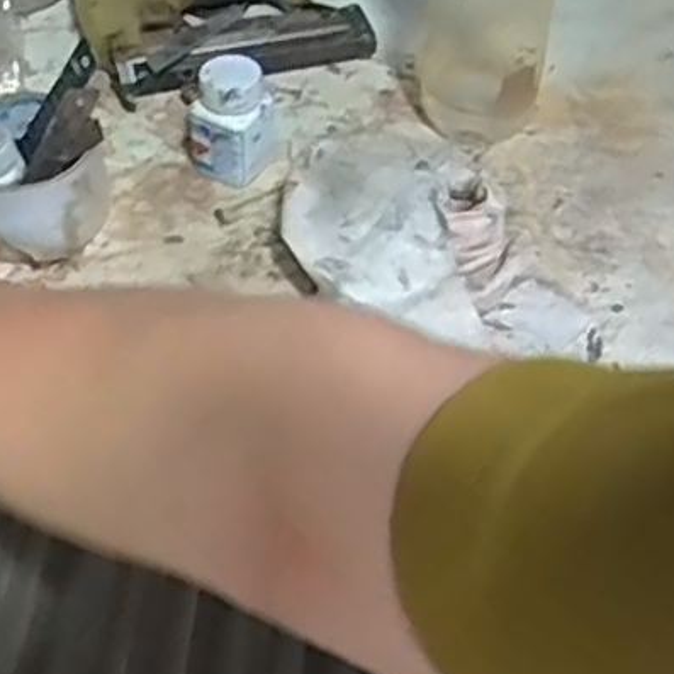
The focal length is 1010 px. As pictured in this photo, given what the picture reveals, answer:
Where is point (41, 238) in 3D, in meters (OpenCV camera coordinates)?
(-0.165, -0.055, 0.563)

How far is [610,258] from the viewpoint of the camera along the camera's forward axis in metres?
0.59

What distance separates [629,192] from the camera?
0.64 meters

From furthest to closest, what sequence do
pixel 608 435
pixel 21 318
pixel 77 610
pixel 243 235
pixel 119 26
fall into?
pixel 119 26, pixel 243 235, pixel 77 610, pixel 21 318, pixel 608 435

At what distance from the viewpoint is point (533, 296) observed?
1.863 feet

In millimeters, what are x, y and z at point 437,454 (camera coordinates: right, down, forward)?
(20, 23, 205)

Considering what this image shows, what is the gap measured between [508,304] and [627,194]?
138 mm

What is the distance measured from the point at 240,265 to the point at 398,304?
0.352 feet

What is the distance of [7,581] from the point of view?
0.37m

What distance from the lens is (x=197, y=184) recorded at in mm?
631

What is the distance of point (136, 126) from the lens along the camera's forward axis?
0.67 m

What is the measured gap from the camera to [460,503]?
0.20 m

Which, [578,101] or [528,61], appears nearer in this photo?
[528,61]

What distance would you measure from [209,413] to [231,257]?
0.35m

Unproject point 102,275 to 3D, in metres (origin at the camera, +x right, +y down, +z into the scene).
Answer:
(-0.134, -0.035, 0.581)

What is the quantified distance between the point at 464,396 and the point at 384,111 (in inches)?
20.15

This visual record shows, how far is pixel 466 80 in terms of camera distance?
664 millimetres

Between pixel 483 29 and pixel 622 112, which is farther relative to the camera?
pixel 622 112

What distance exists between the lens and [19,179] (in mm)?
567

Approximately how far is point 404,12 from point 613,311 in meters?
0.31

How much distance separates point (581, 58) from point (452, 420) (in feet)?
1.85

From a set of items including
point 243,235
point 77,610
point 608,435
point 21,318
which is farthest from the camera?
point 243,235

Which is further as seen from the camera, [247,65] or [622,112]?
[622,112]
